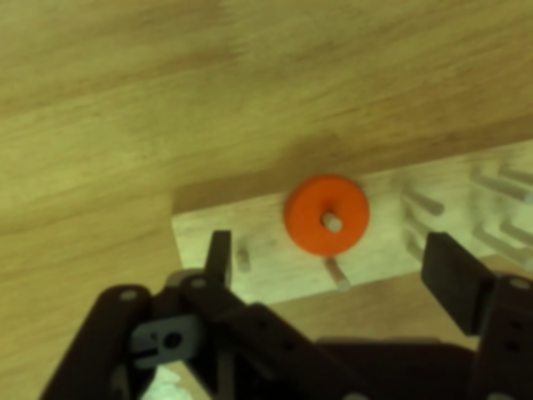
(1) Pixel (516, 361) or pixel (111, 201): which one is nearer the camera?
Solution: pixel (516, 361)
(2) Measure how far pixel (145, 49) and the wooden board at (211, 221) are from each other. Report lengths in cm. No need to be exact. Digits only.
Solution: 8
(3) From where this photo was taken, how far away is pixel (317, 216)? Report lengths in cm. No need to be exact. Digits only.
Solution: 18
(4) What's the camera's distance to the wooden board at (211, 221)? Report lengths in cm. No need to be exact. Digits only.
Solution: 19
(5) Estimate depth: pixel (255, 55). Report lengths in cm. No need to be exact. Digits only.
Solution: 18
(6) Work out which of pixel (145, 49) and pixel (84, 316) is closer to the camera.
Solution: pixel (145, 49)
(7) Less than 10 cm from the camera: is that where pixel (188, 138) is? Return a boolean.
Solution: false
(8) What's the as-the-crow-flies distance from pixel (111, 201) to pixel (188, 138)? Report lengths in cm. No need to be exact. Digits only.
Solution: 5
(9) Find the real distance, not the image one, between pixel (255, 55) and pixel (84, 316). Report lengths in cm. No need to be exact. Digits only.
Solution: 15
